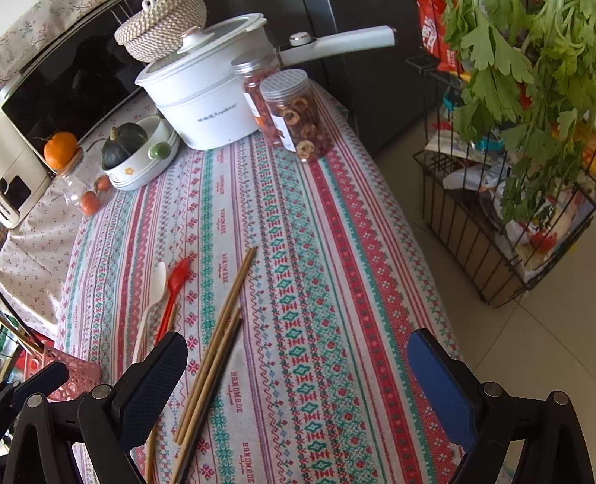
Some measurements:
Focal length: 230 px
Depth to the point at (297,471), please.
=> Approximately 17.8 centimeters
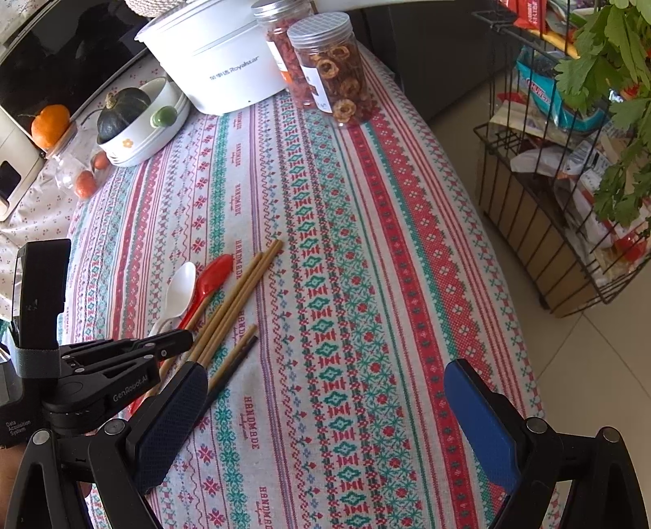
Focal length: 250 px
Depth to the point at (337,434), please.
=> Approximately 18.4 centimeters
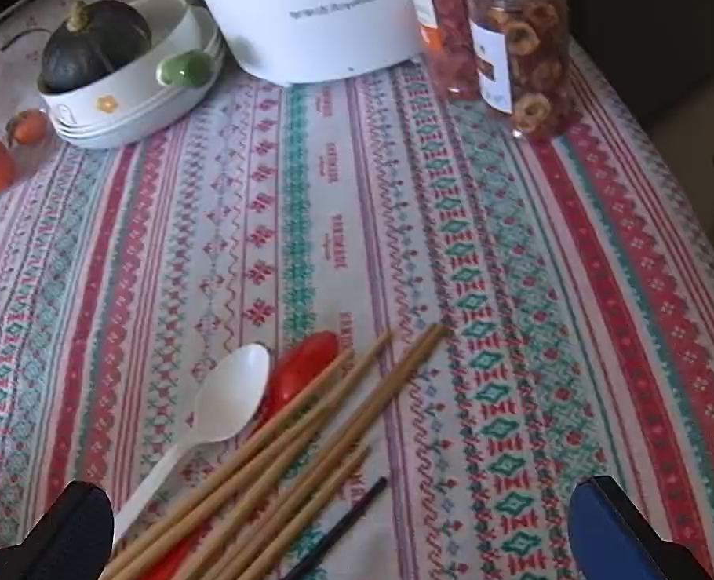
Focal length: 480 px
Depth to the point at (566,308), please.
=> Approximately 28.0 centimeters
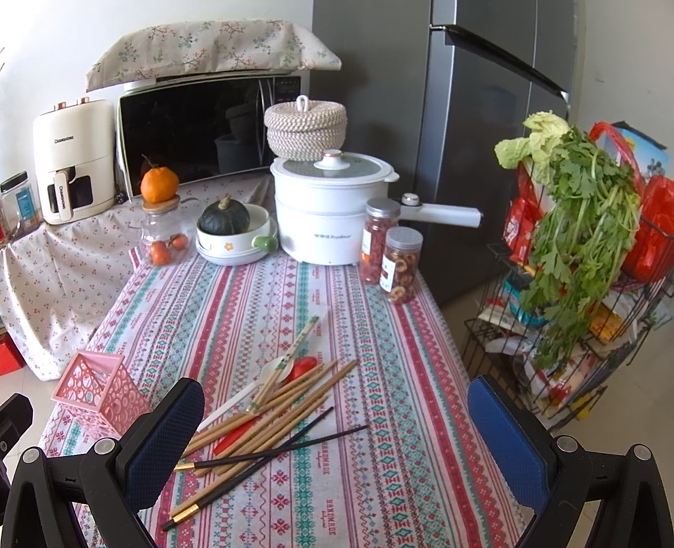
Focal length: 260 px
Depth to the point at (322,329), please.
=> Approximately 47.9 centimeters
